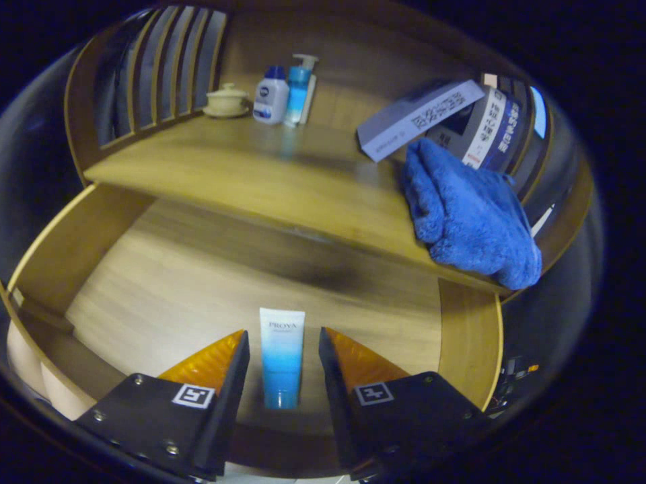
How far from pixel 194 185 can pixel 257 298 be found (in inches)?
5.98

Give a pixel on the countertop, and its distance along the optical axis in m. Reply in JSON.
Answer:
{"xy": [254, 175], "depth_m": 0.191}

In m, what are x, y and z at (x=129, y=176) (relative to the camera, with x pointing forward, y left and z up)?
(0.149, 0.191, 0.082)

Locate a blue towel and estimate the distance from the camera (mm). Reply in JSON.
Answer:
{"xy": [469, 214], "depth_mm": 143}

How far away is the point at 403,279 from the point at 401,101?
0.350 metres

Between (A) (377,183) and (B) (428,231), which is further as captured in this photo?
(A) (377,183)

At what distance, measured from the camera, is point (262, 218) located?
15.6cm

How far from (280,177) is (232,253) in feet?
0.428

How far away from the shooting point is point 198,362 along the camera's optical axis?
0.277 feet

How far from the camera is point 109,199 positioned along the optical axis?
0.178m

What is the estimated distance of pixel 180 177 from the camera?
16.5 centimetres

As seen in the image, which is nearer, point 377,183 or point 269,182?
point 269,182

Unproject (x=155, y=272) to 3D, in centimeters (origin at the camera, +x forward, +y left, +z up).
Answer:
(21.0, 20.3, -4.2)

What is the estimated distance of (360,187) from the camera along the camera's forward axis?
0.732 ft

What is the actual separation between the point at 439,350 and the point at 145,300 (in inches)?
15.11

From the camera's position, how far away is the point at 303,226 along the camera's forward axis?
15.9 cm

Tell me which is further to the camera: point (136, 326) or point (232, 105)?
point (232, 105)

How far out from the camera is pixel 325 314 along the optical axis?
237mm

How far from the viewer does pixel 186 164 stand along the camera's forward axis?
0.183m

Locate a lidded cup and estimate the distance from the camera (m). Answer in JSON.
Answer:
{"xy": [225, 100], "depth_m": 0.283}

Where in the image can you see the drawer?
(72, 249)
